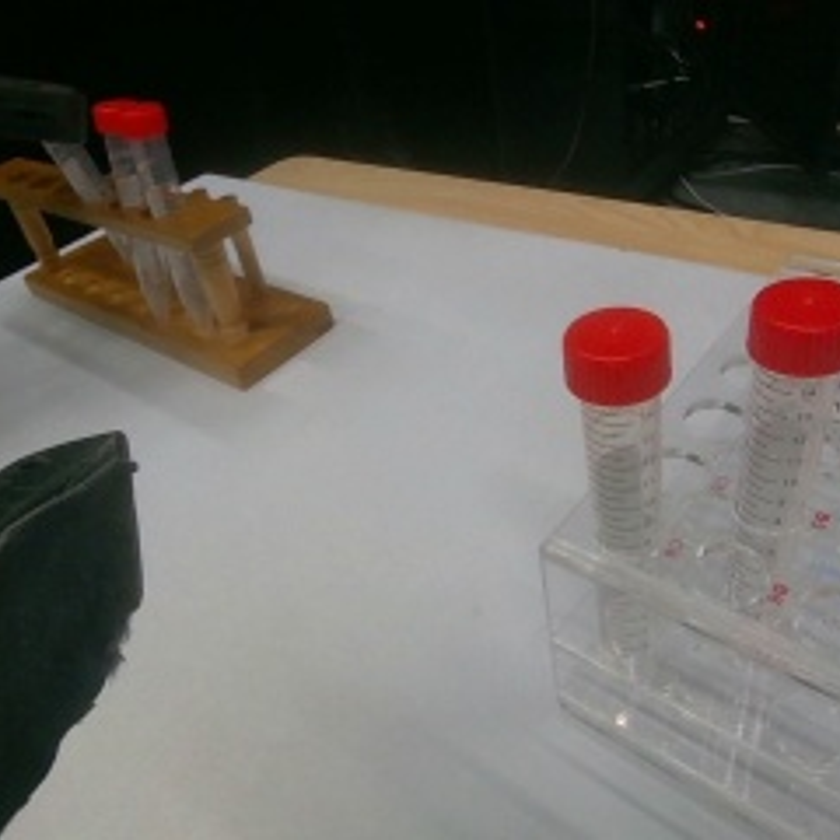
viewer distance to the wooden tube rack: 40.7 cm
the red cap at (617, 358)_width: 2.0 cm
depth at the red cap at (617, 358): 14.3 cm
